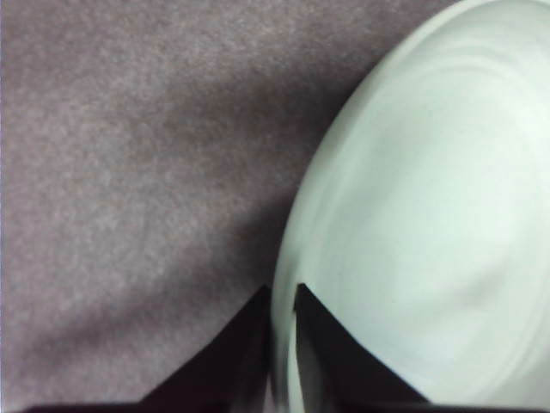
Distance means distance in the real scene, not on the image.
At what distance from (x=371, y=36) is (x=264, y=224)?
78 mm

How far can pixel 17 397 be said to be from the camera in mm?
126

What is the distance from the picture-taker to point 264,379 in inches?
3.99

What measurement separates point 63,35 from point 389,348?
0.517 feet

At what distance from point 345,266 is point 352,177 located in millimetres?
33

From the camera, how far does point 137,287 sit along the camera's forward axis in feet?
0.431

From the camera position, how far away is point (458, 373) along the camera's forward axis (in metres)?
0.169

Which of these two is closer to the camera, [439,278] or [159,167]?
[159,167]

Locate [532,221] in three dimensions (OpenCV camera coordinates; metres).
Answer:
(0.111, 0.007, 0.173)

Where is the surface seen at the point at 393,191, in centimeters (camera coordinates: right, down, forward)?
(4.0, -0.5, 14.1)

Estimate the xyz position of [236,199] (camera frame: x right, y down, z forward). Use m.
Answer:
(-0.016, -0.002, 0.135)

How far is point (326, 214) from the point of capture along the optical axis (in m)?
0.134

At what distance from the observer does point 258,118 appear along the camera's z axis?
0.432 ft

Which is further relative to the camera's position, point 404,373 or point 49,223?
point 404,373

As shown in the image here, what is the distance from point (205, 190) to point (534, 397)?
0.593 feet

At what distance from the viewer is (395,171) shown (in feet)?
0.451

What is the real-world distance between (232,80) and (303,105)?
26 mm

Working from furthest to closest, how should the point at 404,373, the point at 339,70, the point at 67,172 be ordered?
1. the point at 404,373
2. the point at 339,70
3. the point at 67,172

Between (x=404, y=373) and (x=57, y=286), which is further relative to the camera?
(x=404, y=373)

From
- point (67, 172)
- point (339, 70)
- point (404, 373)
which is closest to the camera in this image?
point (67, 172)

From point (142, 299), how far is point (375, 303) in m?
0.085

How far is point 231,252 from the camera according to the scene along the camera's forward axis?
0.139 m

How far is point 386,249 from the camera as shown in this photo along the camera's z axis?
0.148 meters
